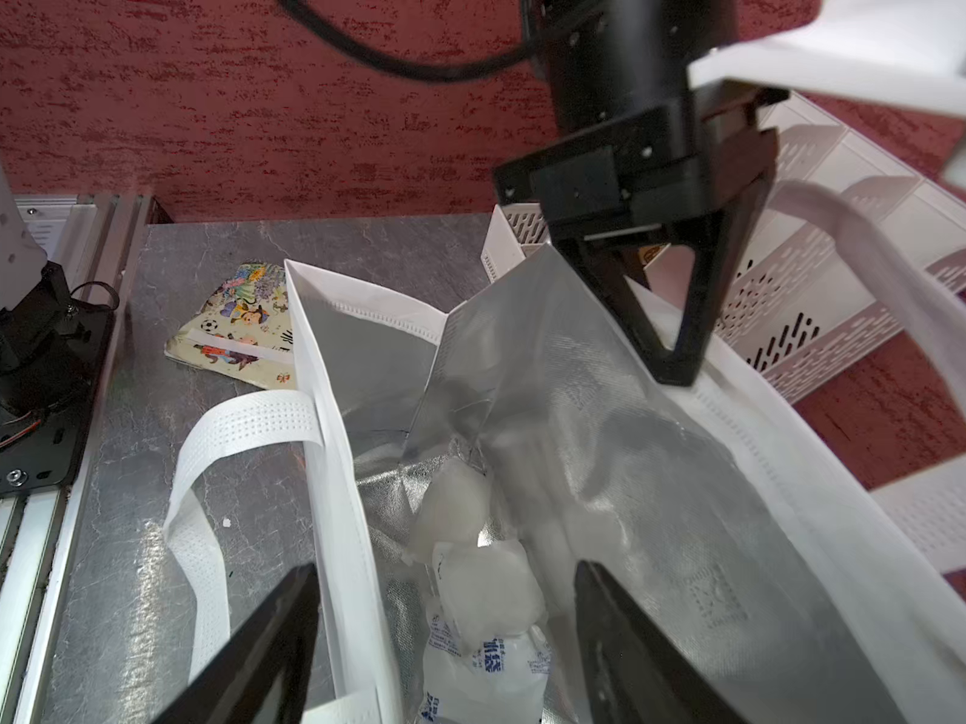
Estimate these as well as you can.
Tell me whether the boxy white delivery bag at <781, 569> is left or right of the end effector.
Looks like right.
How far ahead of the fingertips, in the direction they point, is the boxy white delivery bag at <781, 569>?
I'd say 4.2 centimeters.
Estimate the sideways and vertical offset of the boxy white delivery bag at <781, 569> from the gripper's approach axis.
It's 12.7 centimeters to the right and 4.7 centimeters down.
